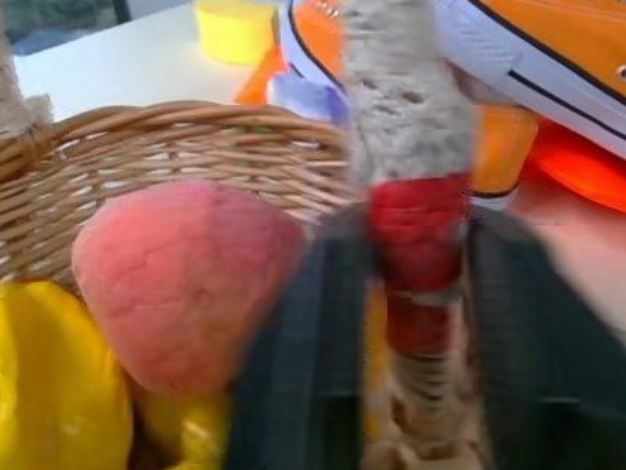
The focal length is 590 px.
Query: Can you tell how far the spot at (144, 206) is from the camera? A rough figure will do. Reply in plain English.
Result: The distance between the camera and the spot at (144, 206) comes out to 17cm.
Query: What's the camera's distance to the spot at (129, 373)? A rough figure will do. Reply in plain English.
Result: In this image, the depth of the spot at (129, 373) is roughly 18cm.
Query: nearer the camera? the spot at (164, 319) or the spot at (625, 92)
Reply in plain English.
Result: Checking the spot at (164, 319) against the spot at (625, 92), the one with less depth is the spot at (164, 319).
Query: Distance from camera to the spot at (218, 158): does it exceed 10cm?
Result: Yes
Query: hey which is further back, the spot at (494, 257) or the spot at (553, 65)
Reply in plain English.
Result: Of the spot at (494, 257) and the spot at (553, 65), the more remote from the camera is the spot at (553, 65).
Query: Measure how far the spot at (625, 92) and the spot at (494, 257) are from each other. A rough figure will do. Reply in plain English.
Result: The Euclidean distance from the spot at (625, 92) to the spot at (494, 257) measures 22cm.
Query: Can you measure the spot at (553, 65) to the spot at (144, 206)? A rough figure will do. Reply in plain English.
Result: The real-world distance between the spot at (553, 65) and the spot at (144, 206) is approximately 19cm.
Query: Between the spot at (164, 319) and the spot at (218, 158), what's the distance? A rough figure will do. Reply in plain English.
Result: The vector from the spot at (164, 319) to the spot at (218, 158) has a length of 10cm.
